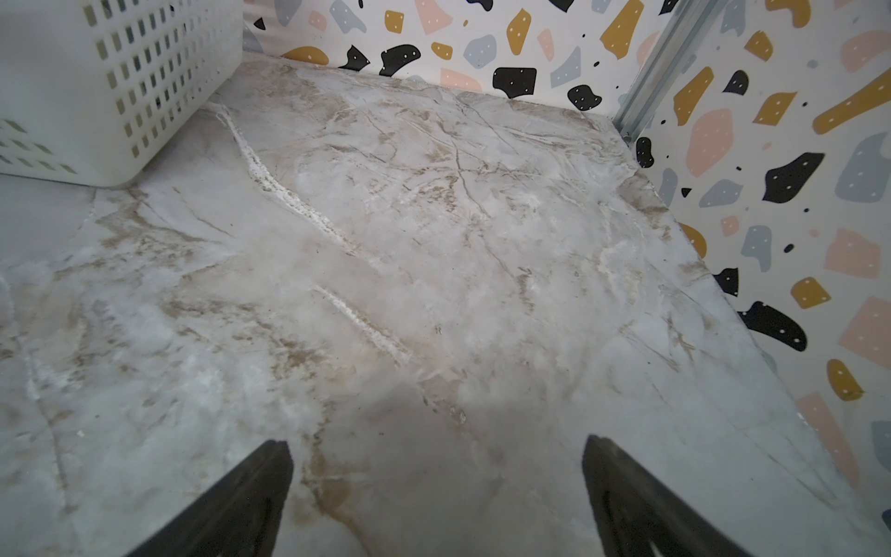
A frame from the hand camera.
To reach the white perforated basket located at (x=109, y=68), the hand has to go left.
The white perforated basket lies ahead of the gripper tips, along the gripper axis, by 121 mm.
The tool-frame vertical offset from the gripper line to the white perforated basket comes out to 106 mm up.
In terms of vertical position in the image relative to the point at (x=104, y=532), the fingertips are further up.
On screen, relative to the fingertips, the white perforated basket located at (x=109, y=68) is higher.
